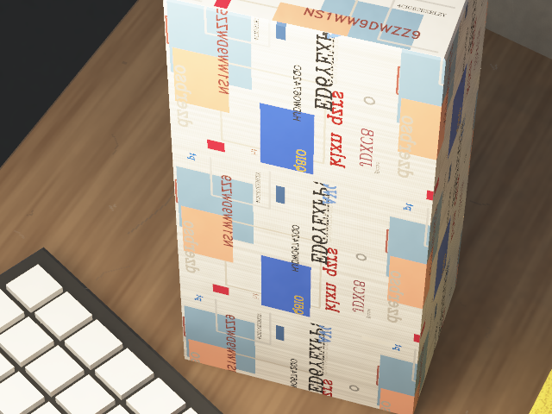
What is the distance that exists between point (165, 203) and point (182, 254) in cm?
10.7

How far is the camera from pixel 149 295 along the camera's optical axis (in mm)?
762

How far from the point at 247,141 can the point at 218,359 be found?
0.420 feet

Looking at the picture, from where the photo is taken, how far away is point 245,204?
0.66m

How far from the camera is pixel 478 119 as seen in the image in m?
0.83

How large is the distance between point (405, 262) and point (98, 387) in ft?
0.44

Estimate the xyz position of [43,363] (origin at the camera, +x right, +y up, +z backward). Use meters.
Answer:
(-0.089, -0.060, -0.717)

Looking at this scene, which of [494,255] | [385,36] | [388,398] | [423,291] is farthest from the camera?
[494,255]

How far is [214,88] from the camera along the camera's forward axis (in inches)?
24.43

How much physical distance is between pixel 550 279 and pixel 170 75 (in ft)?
0.72

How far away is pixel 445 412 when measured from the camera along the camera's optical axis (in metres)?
0.72

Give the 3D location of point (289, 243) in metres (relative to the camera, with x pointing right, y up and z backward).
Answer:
(0.005, -0.013, -0.667)

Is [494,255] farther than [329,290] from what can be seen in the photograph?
Yes

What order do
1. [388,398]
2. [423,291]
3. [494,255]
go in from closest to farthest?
[423,291] < [388,398] < [494,255]

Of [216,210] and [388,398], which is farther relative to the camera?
[388,398]

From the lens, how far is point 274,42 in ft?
1.96

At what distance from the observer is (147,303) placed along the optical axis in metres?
0.76

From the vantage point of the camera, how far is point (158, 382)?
71.1 centimetres

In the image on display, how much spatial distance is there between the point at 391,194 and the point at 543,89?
0.23 metres

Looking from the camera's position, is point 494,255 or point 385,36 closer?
point 385,36

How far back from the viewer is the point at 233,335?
0.72 metres

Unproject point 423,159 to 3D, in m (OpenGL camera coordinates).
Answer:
(0.049, 0.015, -0.614)
